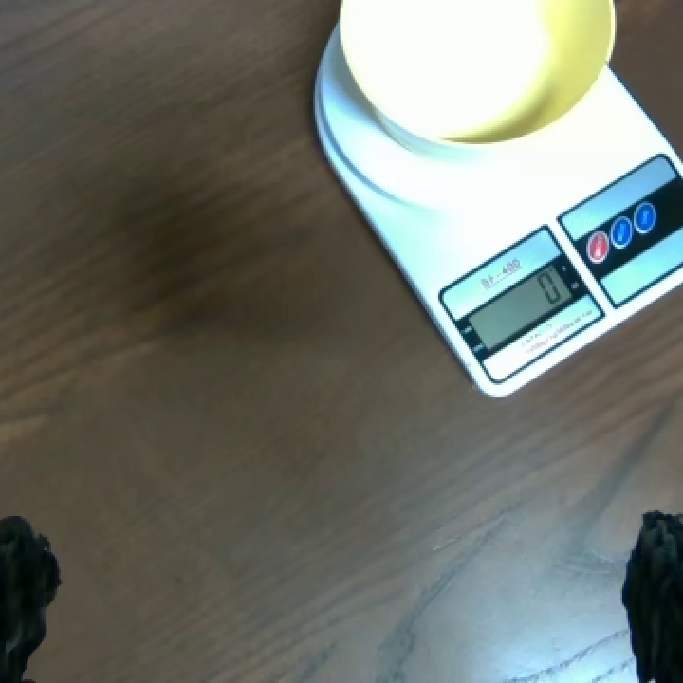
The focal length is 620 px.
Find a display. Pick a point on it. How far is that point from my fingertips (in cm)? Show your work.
Where the fingertips would meet: pixel (338, 559), depth ≈ 9.5 cm
Display: pixel (539, 295), depth ≈ 31.0 cm
Forward = object depth - fingertip depth = 31.0 - 9.5 = 21.5 cm
Right of the fingertips ≈ 9.9 cm
Down from the fingertips ≈ -5.7 cm
Distance = sqrt(forward^2 + right^2 + down^2) = sqrt(21.5^2 + 9.9^2 + (-5.7)^2) = 24.3 cm
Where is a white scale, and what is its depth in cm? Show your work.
Location: (539, 239)
Edges: (381, 241), (620, 83)
Size in pixels = sqrt((620 - 381)^2 + (241 - 83)^2) = 287 px
True size ≈ 15.2 cm
Depth = focal length * true size / size in pixels = 620 * 15.2 / 287 = 32.8 cm
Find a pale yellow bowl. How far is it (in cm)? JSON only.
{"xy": [473, 67], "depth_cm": 30.6}
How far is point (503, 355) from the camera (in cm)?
30.7
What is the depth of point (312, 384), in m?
0.325
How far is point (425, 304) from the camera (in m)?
0.311
